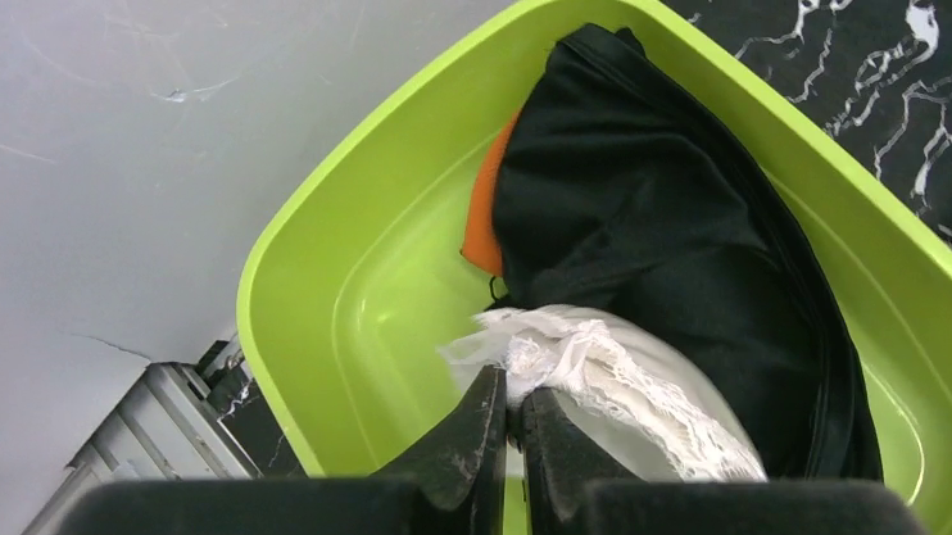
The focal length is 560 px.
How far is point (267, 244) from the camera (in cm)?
28.6
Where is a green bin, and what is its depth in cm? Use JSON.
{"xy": [361, 294], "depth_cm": 34.9}
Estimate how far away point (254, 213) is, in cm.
34.5
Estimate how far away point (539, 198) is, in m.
0.282
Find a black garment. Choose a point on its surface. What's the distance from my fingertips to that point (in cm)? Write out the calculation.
Where the fingertips would meet: at (515, 383), depth: about 14.9 cm
Black garment: at (647, 230), depth: about 27.6 cm
Forward = object depth - fingertip depth = 27.6 - 14.9 = 12.7 cm
Right of the fingertips: about 6.4 cm
Down from the fingertips: about -6.0 cm
Distance = sqrt(forward^2 + right^2 + down^2) = sqrt(12.7^2 + 6.4^2 + (-6.0)^2) = 15.4 cm
